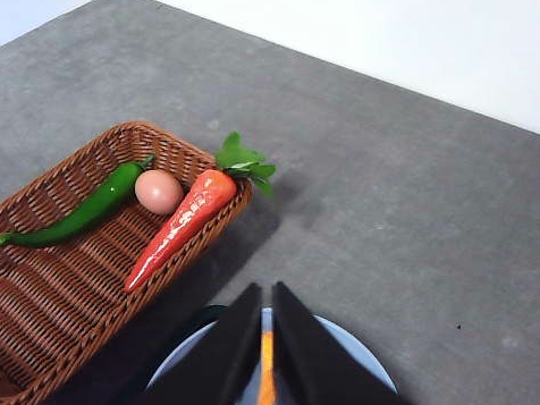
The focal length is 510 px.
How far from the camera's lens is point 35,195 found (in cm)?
50.8

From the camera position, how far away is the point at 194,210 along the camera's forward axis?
463 millimetres

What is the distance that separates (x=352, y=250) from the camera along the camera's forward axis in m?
0.512

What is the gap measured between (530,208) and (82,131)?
21.22 inches

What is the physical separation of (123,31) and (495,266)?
2.207 ft

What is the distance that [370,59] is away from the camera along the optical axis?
0.700m

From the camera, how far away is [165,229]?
0.466 meters

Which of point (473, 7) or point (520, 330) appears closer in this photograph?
point (520, 330)

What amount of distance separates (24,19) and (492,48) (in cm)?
114.5

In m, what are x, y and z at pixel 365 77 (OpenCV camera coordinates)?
(0.135, -0.176, 0.712)

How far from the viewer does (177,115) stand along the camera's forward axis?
0.675 metres

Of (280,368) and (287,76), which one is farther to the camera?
(287,76)

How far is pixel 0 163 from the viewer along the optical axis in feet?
2.059

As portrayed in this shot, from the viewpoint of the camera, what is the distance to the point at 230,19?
826 millimetres

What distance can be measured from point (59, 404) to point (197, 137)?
337 mm

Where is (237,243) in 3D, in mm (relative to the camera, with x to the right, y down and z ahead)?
(-33, 42, 524)

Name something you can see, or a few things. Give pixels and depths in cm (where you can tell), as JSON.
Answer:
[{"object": "green pepper", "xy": [78, 216], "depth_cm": 51.6}, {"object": "plate", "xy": [360, 361]}, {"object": "orange-red carrot", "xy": [180, 228], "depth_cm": 46.0}, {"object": "corn", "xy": [264, 399], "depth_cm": 38.0}]

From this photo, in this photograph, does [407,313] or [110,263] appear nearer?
[407,313]
